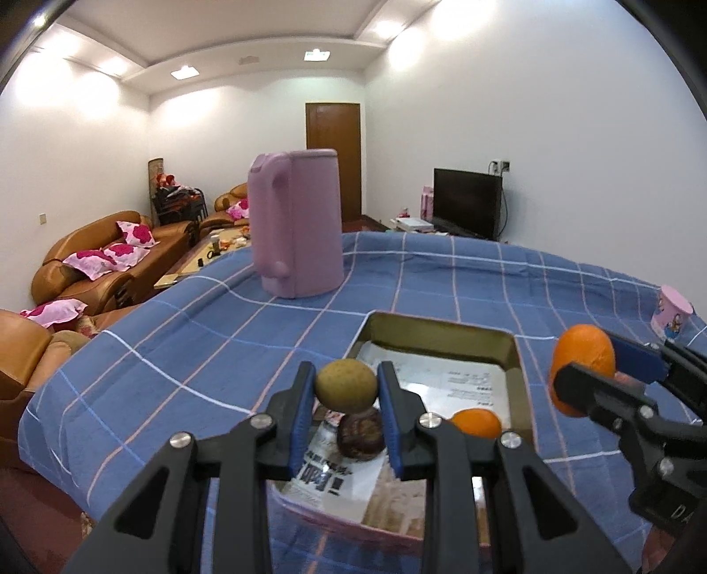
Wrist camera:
- What's the camera's distance to the spot at pixel (253, 304), in m?
- Seen from the camera, the spot at pixel (253, 304) lies at a depth of 0.38 m.
- Camera distance of the spot at pixel (124, 256), in m?
- From where the picture was taken, the spot at pixel (124, 256) is about 1.70 m away.
- How far off is the spot at pixel (523, 187) from whoever took this picture, in m?
- Looking through the camera, the spot at pixel (523, 187) is about 1.30 m away.
- the depth at the spot at pixel (479, 405), in m?
- The depth of the spot at pixel (479, 405) is 0.21 m.
- Find the depth of the spot at pixel (168, 255). Give it in m.
- In camera coordinates, the spot at pixel (168, 255) has a depth of 2.23 m.
- Measure the straight-line distance from the spot at pixel (230, 128) to the spot at pixel (479, 405). Give it in m.
- The straight-line distance between the spot at pixel (230, 128) and the spot at pixel (479, 405) is 4.53 m.
- Which of the spot at pixel (515, 215) or the spot at pixel (230, 128) is the shorter distance from the camera?
- Comparing how far the spot at pixel (515, 215) and the spot at pixel (230, 128) are from the camera, the nearer is the spot at pixel (515, 215).
- Length of the straight line joining the spot at pixel (253, 304) and the spot at pixel (124, 256), in m?
- The segment joining the spot at pixel (253, 304) and the spot at pixel (124, 256) has a length of 2.22 m.
